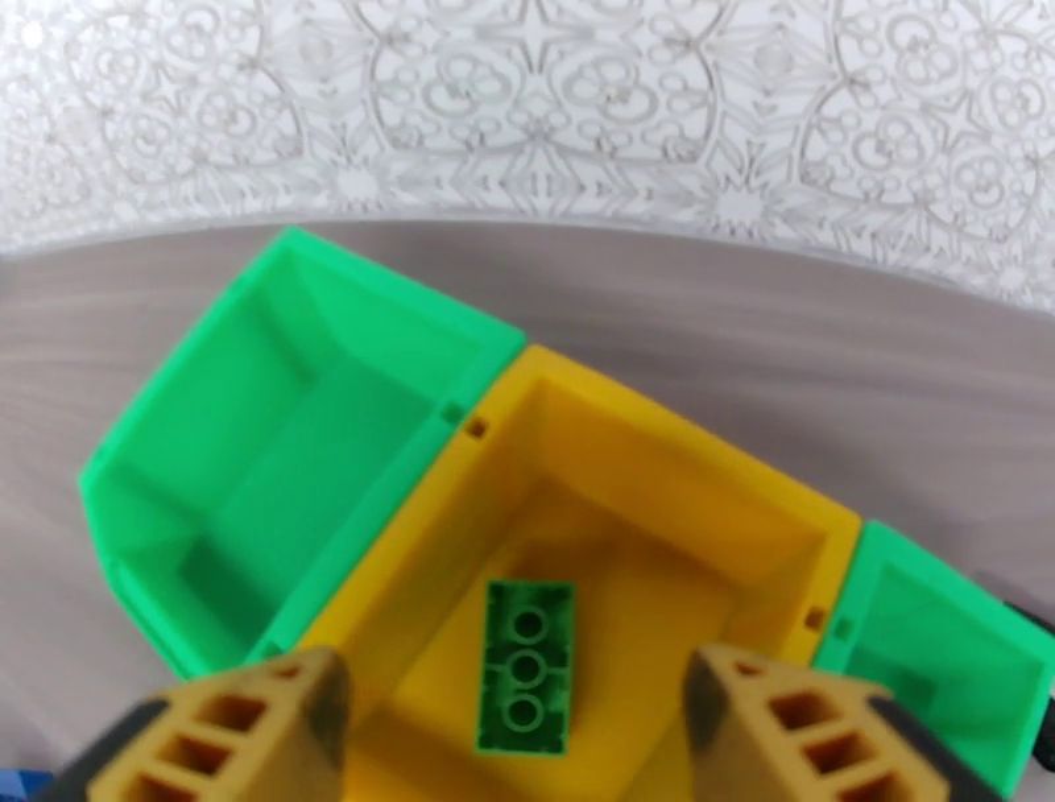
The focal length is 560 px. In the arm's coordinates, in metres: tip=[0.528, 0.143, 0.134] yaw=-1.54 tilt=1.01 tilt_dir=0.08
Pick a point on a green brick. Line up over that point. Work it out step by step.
Green brick: at (529, 666)
Going straight down, the gripper lands at: (550, 687)
Error right in the picture ≈ -0.007 m
Error up in the picture ≈ 0.008 m
Picture right, in the arm's axes = (cos(yaw), sin(yaw)) = (cos(-1.54), sin(-1.54)) = (0.031, -1.000)
Picture up, in the arm's axes = (-sin(yaw), cos(yaw)) = (1.000, 0.031)
Move = error right * picture right + error up * picture up = -0.007 * (0.031, -1.000) + 0.008 * (1.000, 0.031) = (0.008, 0.007) m
New position = tip + move = (0.528, 0.143) + (0.008, 0.007) = (0.536, 0.150) m
Distance to move = sqrt(0.008^2 + 0.007^2) = 0.011 m
Lined up before moving (within 0.02 m)? 0.011 < 0.02, so yes
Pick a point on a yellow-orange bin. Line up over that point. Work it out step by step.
Yellow-orange bin: at (739, 529)
Going straight down, the gripper lands at: (550, 687)
Error right in the picture ≈ 0.064 m
Error up in the picture ≈ 0.047 m
Picture right, in the arm's axes = (cos(yaw), sin(yaw)) = (cos(-1.54), sin(-1.54)) = (0.031, -1.000)
Picture up, in the arm's axes = (-sin(yaw), cos(yaw)) = (1.000, 0.031)
Move = error right * picture right + error up * picture up = 0.064 * (0.031, -1.000) + 0.047 * (1.000, 0.031) = (0.049, -0.063) m
New position = tip + move = (0.528, 0.143) + (0.049, -0.063) = (0.577, 0.080) m
Distance to move = sqrt(0.049^2 + (-0.063)^2) = 0.080 m
Lined up before moving (within 0.02 m)? 0.080 >= 0.02, so no
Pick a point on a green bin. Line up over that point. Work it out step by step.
Green bin: at (305, 435)
Going straight down, the gripper lands at: (550, 687)
Error right in the picture ≈ -0.114 m
Error up in the picture ≈ 0.111 m
Picture right, in the arm's axes = (cos(yaw), sin(yaw)) = (cos(-1.54), sin(-1.54)) = (0.031, -1.000)
Picture up, in the arm's axes = (-sin(yaw), cos(yaw)) = (1.000, 0.031)
Move = error right * picture right + error up * picture up = -0.114 * (0.031, -1.000) + 0.111 * (1.000, 0.031) = (0.107, 0.117) m
New position = tip + move = (0.528, 0.143) + (0.107, 0.117) = (0.635, 0.260) m
Distance to move = sqrt(0.107^2 + 0.117^2) = 0.159 m
Lined up before moving (within 0.02 m)? 0.159 >= 0.02, so no
